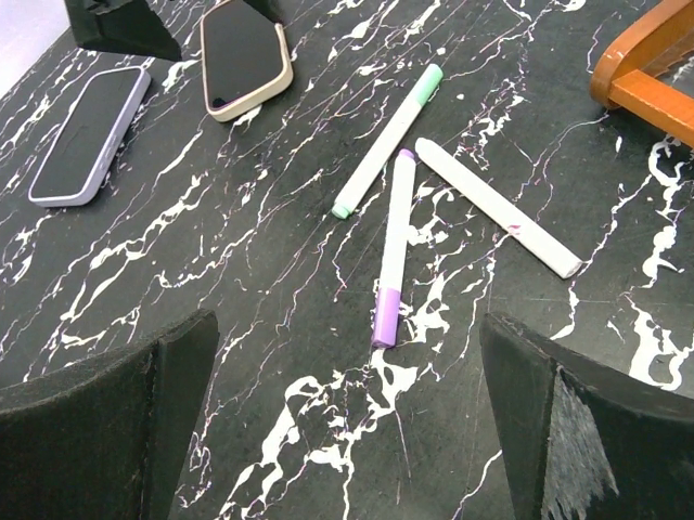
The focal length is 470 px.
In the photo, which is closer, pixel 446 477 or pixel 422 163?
pixel 446 477

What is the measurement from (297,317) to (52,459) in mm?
204

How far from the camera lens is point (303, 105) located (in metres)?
0.36

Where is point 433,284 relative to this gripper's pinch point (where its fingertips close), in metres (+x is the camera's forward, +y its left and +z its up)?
(0.103, -0.047, 0.006)

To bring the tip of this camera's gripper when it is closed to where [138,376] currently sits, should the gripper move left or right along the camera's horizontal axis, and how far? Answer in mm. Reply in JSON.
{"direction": "left", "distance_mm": 44}

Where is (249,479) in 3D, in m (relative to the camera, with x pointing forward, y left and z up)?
(0.245, 0.050, -0.114)

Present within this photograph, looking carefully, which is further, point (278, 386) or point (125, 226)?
point (125, 226)

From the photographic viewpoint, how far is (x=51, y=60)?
0.57 m

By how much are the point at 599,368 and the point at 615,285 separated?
14.5cm

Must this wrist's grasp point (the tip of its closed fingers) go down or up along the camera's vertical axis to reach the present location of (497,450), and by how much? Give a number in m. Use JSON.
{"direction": "down", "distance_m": 0.066}

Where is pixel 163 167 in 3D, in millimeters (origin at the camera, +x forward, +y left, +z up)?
(393, 150, 76)

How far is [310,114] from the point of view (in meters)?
0.35

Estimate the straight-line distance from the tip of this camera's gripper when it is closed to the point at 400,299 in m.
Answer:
0.11

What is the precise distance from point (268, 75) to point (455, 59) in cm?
14.4

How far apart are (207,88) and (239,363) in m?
0.24

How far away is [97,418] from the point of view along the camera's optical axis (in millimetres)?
85

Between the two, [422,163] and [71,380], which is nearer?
[71,380]

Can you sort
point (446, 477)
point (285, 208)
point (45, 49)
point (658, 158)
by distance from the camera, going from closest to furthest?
point (446, 477), point (658, 158), point (285, 208), point (45, 49)

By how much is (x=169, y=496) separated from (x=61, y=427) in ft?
0.17

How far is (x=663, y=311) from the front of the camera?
0.662 feet

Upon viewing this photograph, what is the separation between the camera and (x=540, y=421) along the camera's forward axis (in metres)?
0.10

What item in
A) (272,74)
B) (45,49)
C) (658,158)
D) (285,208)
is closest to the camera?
(658,158)

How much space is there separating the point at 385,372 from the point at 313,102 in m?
0.21

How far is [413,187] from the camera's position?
11.16 inches

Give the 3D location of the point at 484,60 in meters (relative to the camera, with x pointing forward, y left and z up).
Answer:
(0.309, -0.092, 0.133)

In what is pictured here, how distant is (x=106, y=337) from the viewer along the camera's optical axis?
33.0 centimetres

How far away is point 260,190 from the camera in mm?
336
